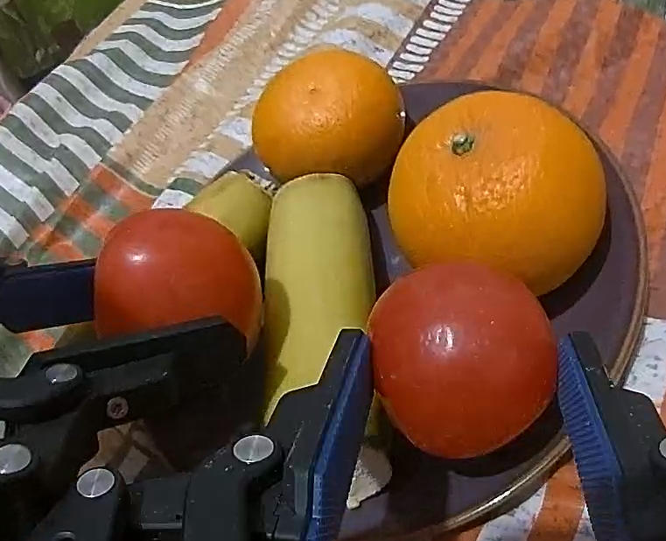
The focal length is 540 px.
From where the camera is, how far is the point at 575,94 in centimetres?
22.4

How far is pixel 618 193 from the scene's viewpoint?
156 mm

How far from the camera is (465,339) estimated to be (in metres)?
0.111

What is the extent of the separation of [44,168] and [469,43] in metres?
0.299

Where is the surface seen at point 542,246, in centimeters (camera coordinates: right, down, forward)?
(5.6, -0.6, 13.7)

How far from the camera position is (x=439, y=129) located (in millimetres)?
156

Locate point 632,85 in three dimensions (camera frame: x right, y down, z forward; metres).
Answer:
(0.136, -0.086, 0.213)

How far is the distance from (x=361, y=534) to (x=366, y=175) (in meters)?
0.132

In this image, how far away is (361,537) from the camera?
0.137 m

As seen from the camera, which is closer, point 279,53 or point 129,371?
point 129,371

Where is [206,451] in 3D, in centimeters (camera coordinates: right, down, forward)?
(-4.5, 6.1, 17.4)

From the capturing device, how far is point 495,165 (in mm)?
139

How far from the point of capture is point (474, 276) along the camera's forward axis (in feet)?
0.402

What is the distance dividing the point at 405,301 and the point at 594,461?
0.057 m

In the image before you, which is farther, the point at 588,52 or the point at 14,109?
the point at 14,109

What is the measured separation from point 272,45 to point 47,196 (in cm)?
18.0

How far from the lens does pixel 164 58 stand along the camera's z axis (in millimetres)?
396

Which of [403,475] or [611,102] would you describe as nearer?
[403,475]

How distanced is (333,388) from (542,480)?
0.235ft

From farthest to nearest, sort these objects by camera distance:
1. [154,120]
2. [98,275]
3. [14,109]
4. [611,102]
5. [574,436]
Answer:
1. [14,109]
2. [154,120]
3. [611,102]
4. [98,275]
5. [574,436]

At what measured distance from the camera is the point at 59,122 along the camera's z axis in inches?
14.65

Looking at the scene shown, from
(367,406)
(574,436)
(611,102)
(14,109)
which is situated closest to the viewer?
(574,436)

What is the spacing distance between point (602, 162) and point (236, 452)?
0.149 m
